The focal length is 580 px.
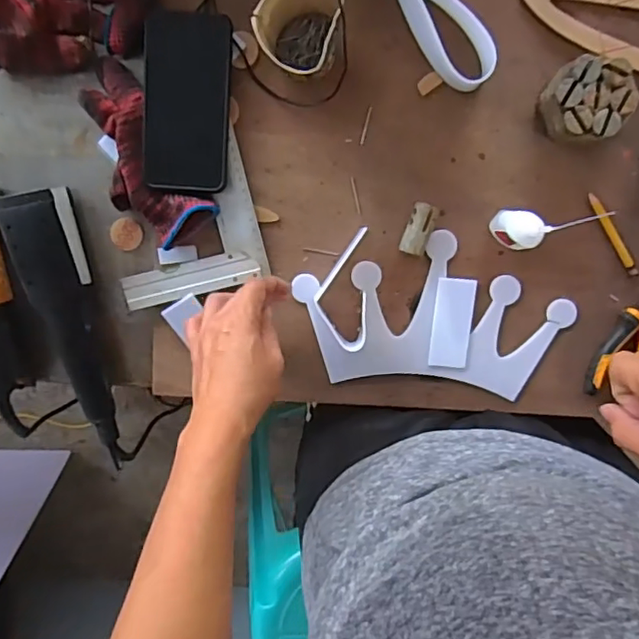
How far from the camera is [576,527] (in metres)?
0.331

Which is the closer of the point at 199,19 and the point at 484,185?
the point at 199,19

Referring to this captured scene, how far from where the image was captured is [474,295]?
0.587m

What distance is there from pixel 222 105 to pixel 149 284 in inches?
7.54

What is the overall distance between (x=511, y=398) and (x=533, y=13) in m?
0.378

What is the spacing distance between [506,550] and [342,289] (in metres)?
0.323

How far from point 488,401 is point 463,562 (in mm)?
299

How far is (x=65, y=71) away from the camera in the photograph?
58.3cm

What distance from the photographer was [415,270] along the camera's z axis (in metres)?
0.592

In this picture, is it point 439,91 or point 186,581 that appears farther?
point 439,91

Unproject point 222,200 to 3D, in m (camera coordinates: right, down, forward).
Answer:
(-0.097, -0.118, 0.576)

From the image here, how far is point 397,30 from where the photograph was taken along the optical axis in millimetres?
555

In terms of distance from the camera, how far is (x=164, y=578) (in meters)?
0.387

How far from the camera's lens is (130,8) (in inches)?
21.60

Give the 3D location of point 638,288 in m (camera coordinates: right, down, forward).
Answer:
(0.322, -0.031, 0.582)

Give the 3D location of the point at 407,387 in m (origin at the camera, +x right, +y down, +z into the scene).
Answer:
(0.094, 0.072, 0.617)

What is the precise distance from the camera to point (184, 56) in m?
0.528

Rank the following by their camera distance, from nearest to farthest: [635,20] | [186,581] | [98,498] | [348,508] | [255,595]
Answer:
1. [186,581]
2. [348,508]
3. [635,20]
4. [255,595]
5. [98,498]

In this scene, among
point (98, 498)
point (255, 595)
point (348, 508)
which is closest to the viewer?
point (348, 508)

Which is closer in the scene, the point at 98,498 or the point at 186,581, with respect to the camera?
the point at 186,581

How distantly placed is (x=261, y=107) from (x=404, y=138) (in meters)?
0.145

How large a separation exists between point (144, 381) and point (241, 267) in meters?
0.182

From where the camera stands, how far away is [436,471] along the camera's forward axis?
18.98 inches
